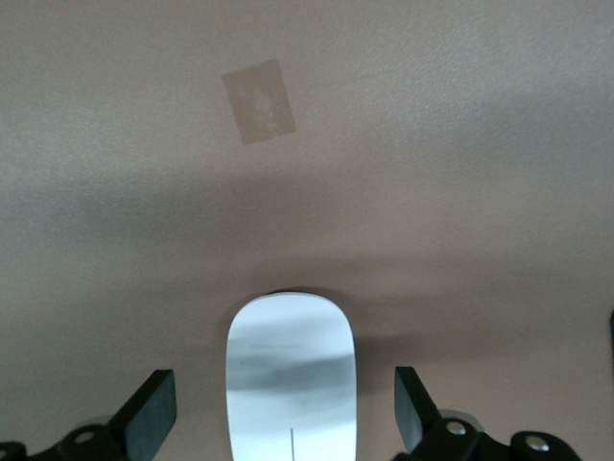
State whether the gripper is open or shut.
Open
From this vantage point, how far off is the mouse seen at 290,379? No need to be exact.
0.17 m
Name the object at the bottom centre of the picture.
A white computer mouse
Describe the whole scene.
A glossy white computer mouse rests on a plain beige-grey surface, with two black gripper fingers on either side of it at the bottom of the view. Further up the surface is a tan, roughly rectangular patch, and soft shadows fall across the area.
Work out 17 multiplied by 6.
102
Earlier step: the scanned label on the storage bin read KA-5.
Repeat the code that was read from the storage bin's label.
KA-5
